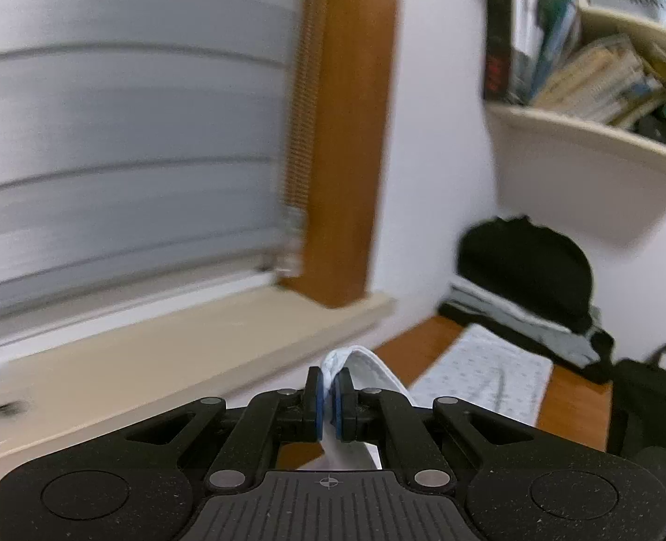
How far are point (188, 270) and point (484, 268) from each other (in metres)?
0.559

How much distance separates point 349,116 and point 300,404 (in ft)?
1.122

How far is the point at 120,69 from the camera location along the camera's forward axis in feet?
0.786

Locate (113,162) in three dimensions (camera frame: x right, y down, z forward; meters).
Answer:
(-0.201, -0.104, 0.268)

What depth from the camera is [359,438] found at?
9.7 cm

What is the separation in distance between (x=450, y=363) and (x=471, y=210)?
351 mm

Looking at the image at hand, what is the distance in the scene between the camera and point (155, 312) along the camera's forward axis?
1.228ft

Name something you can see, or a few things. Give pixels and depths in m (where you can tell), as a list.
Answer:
- blurred window blind (111,159)
- orange wooden worktop (572,403): 0.455 m
- white patterned garment (484,382): 0.502 m
- black bag (654,401)

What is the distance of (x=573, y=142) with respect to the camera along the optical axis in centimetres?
67.0

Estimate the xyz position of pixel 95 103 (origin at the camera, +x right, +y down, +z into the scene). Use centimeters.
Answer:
(-21.0, -15.3, 23.5)

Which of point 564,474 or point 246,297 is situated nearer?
point 564,474

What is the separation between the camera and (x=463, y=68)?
539mm

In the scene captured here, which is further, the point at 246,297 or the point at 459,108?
the point at 459,108

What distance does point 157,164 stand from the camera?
30.4 centimetres

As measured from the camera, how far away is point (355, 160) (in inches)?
15.34

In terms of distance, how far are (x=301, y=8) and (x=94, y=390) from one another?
1.581 feet

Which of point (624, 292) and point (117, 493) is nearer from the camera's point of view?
point (117, 493)

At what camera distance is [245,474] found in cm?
5.8
